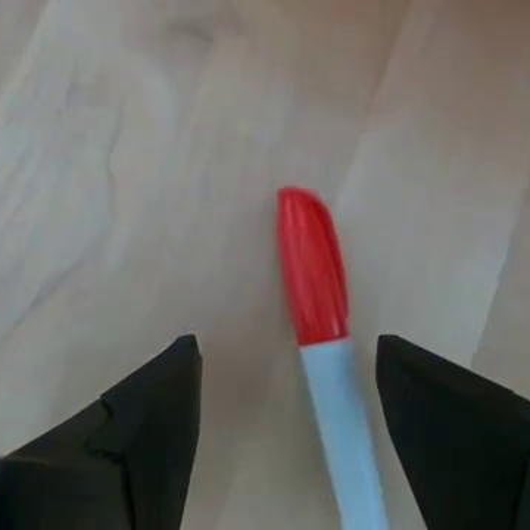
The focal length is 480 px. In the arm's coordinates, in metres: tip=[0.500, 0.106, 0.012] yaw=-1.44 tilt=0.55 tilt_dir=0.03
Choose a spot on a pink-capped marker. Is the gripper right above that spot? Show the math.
Pink-capped marker: at (311, 256)
Where the gripper would land: (280, 354)
Gap right in the image ≈ 0.006 m
Gap up in the image ≈ 0.022 m
Image right, in the arm's axes = (cos(yaw), sin(yaw)) = (cos(-1.44), sin(-1.44)) = (0.130, -0.991)
Image up, in the arm's axes = (-sin(yaw), cos(yaw)) = (0.991, 0.130)
Move = gap right × image right + gap up × image up = 0.006 × (0.130, -0.991) + 0.022 × (0.991, 0.130) = (0.023, -0.003) m
Target = tip + move = (0.500, 0.106) + (0.023, -0.003) = (0.523, 0.103) m
Length of the move = √(0.023² + (-0.003)²) = 0.023 m
Lined up (within 0.02 m)? 0.023 ≥ 0.02, so no
